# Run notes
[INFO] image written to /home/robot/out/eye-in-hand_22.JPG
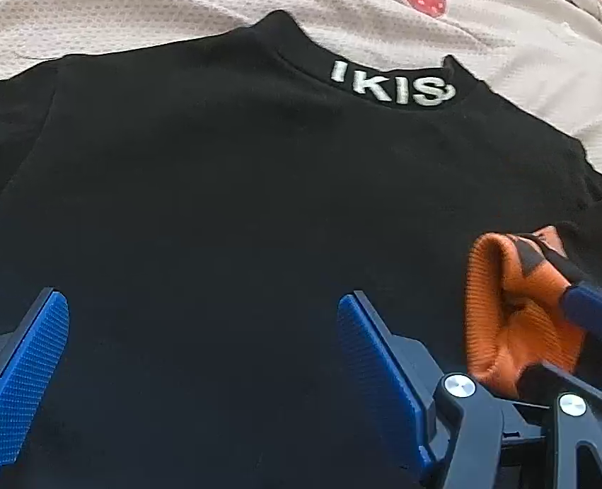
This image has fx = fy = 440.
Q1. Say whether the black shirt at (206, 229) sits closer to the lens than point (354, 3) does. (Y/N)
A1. Y

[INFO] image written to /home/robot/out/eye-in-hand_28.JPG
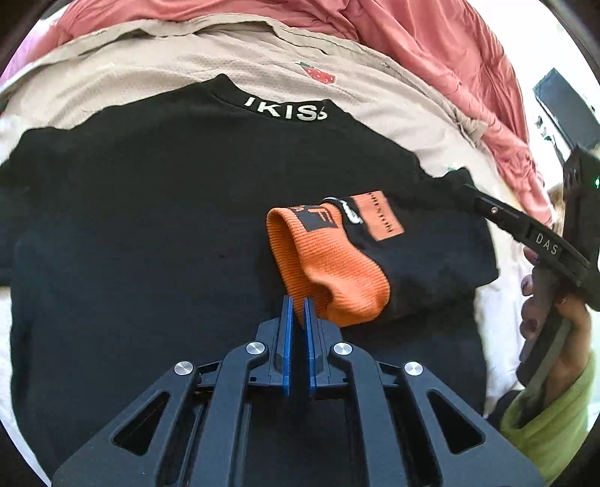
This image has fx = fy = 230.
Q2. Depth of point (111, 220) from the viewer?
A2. roughly 11.1 centimeters

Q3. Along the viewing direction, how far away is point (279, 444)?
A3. roughly 9.3 centimeters

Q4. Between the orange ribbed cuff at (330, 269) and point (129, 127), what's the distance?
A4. roughly 19.8 centimeters

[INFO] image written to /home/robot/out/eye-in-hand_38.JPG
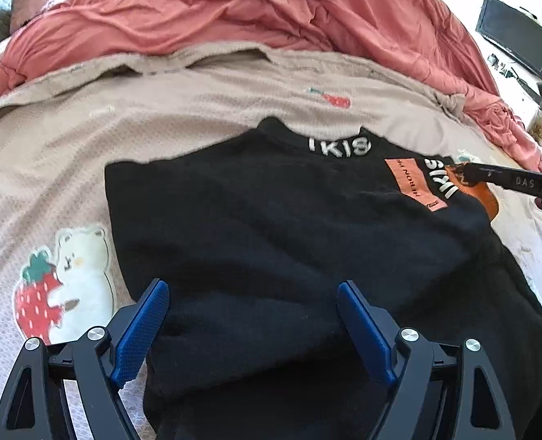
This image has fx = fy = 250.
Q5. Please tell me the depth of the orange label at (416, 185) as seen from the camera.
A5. roughly 21.1 centimeters

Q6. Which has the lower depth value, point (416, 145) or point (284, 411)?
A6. point (284, 411)

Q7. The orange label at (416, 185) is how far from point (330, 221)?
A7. roughly 11.9 centimeters

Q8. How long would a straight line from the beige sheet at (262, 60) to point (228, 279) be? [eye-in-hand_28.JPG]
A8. roughly 29.7 centimeters

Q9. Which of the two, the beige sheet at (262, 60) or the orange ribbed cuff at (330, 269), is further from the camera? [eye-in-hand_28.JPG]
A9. the beige sheet

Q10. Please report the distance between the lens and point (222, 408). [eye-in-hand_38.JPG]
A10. roughly 8.9 centimeters

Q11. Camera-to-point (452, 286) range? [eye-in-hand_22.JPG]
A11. roughly 19.7 centimeters

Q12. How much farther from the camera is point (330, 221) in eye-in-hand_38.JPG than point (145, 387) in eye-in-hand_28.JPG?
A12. 7.9 centimeters

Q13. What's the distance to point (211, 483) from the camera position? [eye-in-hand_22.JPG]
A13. roughly 13.0 centimeters

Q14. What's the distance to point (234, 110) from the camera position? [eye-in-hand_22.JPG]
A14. roughly 20.2 centimeters

